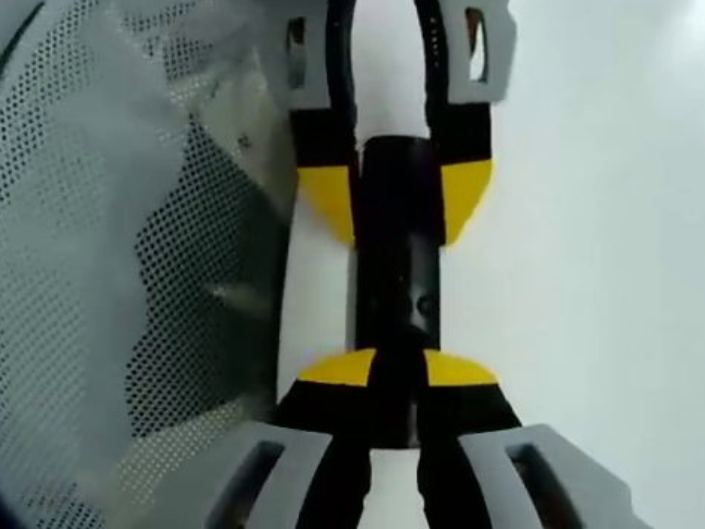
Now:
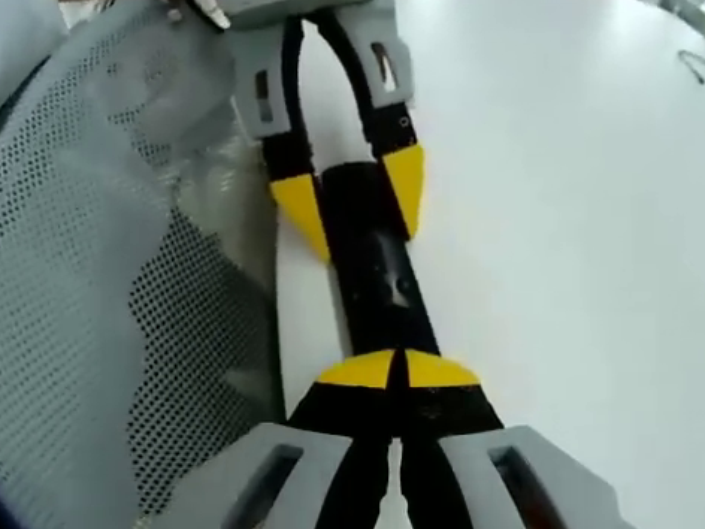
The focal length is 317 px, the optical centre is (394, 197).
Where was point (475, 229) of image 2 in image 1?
[513, 240]
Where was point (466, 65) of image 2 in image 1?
[544, 32]
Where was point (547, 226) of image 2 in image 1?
[586, 254]
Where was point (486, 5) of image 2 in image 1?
out of view
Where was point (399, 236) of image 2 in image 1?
[435, 241]
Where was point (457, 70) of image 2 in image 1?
[533, 37]
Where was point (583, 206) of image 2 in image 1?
[627, 240]
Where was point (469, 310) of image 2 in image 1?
[483, 328]
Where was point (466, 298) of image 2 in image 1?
[483, 315]
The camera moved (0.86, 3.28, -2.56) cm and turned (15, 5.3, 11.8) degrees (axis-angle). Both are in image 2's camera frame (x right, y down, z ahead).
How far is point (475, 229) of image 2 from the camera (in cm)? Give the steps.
In image 1: (513, 240)
Lens distortion: too large to triangulate
Depth by eye: about 17.8 cm
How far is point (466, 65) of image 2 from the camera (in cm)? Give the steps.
In image 1: (544, 32)
Lens distortion: too large to triangulate
Depth by eye: about 28.8 cm
